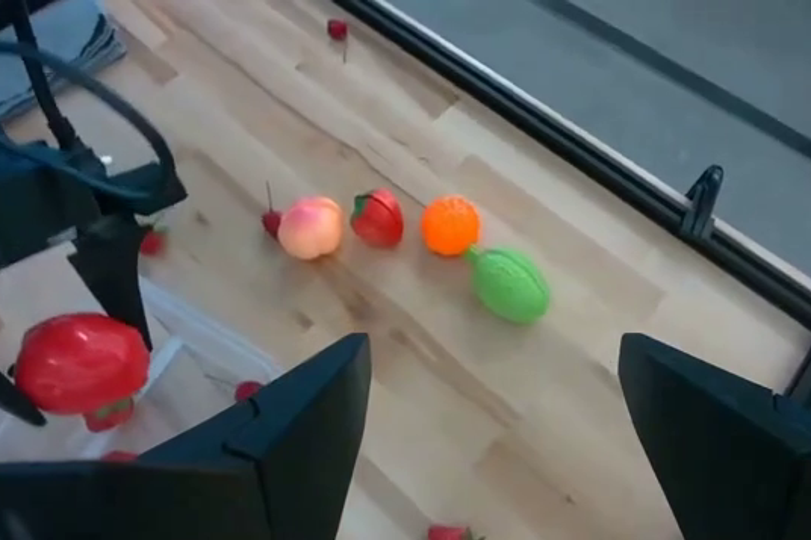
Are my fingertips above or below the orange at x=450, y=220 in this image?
Below.
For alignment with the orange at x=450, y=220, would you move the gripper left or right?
Left.
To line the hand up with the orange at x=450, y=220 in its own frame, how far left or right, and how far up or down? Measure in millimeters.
22 mm to the left, then 49 mm down.
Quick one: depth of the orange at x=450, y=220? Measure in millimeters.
414 mm.
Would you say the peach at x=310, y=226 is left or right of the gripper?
Left.
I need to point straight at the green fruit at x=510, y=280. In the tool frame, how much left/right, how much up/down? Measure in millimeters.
26 mm to the right, then 87 mm down.
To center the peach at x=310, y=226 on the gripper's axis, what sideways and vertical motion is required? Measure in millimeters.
136 mm to the left, then 51 mm down.
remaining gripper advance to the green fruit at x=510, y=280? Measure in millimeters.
263 mm.
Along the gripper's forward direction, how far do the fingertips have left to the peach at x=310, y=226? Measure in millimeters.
295 mm.
